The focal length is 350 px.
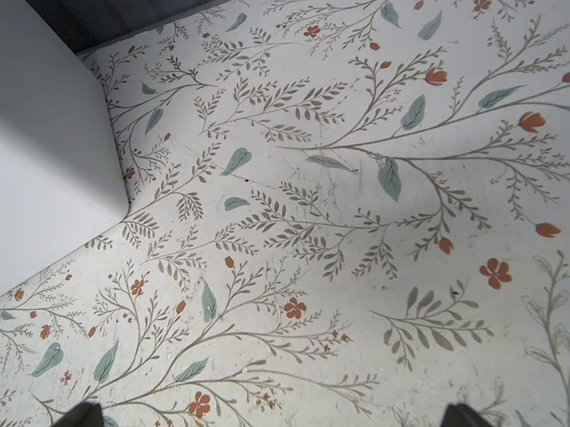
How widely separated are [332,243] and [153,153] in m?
0.202

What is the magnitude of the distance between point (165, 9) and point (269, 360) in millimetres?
428

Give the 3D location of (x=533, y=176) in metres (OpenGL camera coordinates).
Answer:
(0.160, 0.022, -0.231)

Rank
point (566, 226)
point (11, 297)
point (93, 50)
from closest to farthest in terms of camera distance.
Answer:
point (566, 226) < point (11, 297) < point (93, 50)

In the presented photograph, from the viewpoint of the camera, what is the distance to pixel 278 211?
27.6cm

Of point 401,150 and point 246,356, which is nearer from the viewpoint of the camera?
point 246,356

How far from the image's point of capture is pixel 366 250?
9.61 inches

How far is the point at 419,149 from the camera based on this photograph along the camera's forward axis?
10.31 inches

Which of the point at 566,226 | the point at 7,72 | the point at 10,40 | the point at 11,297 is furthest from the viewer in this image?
the point at 11,297

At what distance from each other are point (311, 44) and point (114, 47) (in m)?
0.260

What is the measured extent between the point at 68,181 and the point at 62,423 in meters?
0.219

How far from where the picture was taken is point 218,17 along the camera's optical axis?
394 mm

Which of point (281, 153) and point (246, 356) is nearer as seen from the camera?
point (246, 356)

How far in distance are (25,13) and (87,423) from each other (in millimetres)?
362

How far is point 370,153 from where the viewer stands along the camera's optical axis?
0.273 meters

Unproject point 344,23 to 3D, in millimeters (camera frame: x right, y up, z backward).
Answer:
(55, 166, -334)

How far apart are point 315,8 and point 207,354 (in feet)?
1.043

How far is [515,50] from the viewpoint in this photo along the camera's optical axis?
0.887ft

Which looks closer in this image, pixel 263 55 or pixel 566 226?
pixel 566 226

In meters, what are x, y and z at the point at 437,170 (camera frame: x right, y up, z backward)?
(0.107, 0.028, -0.252)

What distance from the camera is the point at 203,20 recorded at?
0.400 metres

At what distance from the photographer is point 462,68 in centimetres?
27.8

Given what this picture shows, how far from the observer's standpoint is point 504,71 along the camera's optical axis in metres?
0.267
